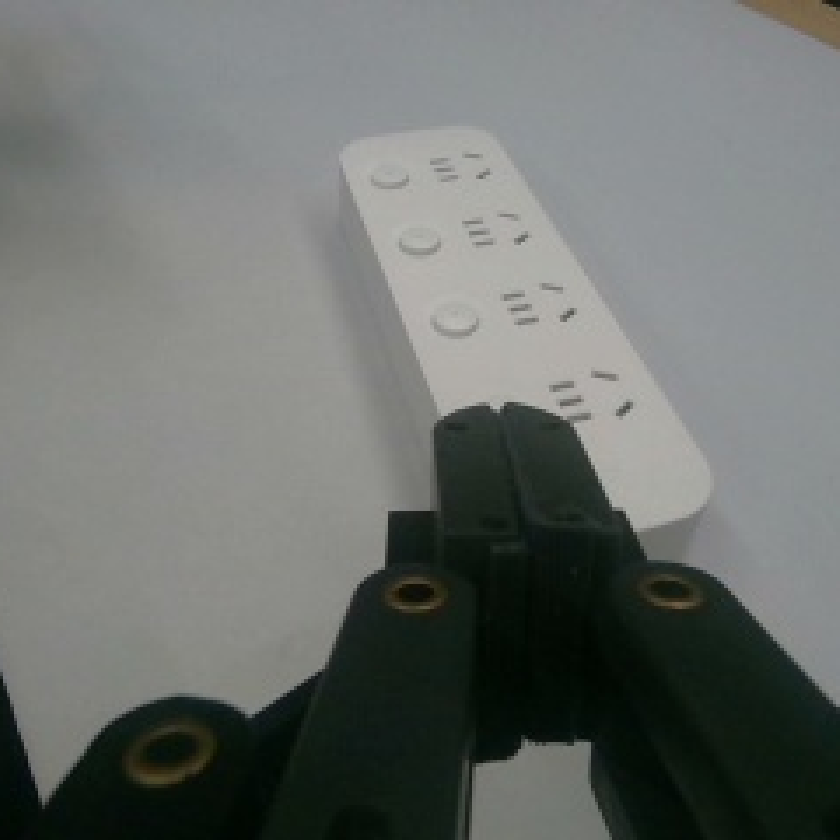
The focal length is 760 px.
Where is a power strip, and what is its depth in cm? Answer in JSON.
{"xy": [502, 327], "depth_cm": 24.3}
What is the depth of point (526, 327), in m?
0.243
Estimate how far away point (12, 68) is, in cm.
40.8
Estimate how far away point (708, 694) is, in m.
0.057
